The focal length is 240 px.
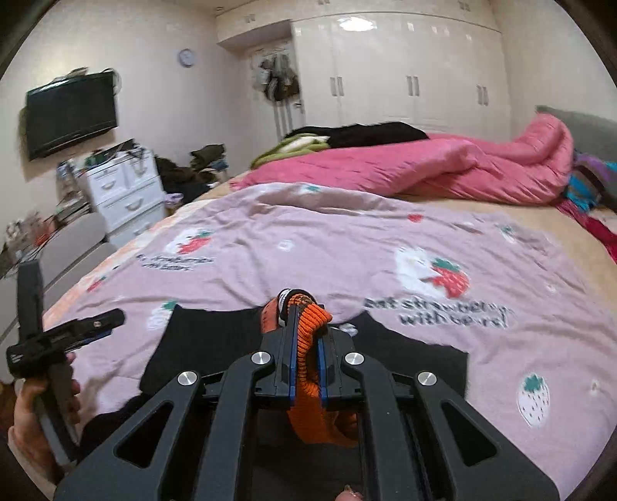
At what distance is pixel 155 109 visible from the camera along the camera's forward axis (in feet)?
5.025

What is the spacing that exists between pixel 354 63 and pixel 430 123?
1.012m

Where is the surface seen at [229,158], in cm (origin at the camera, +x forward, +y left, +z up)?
(267.6, 97.1, 117.8)

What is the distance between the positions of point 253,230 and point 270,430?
45.7cm

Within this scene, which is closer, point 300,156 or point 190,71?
point 300,156

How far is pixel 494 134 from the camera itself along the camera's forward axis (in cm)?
171.5

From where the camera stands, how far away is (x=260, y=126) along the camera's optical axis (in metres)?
3.025

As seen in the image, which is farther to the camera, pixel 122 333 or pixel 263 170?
pixel 263 170

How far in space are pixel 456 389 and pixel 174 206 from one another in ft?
5.836

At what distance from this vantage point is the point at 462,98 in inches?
65.09

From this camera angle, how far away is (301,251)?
0.485 m

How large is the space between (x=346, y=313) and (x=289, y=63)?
10.618 feet

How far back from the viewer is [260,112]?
289.7cm

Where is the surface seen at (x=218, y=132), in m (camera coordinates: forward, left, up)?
(2.400, 1.053, 1.423)

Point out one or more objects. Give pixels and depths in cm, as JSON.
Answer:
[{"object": "glossy wardrobe", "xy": [409, 69], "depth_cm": 168.9}]

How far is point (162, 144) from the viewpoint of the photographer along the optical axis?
1.707 meters

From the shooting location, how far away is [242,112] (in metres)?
2.767

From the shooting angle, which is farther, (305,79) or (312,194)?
(305,79)
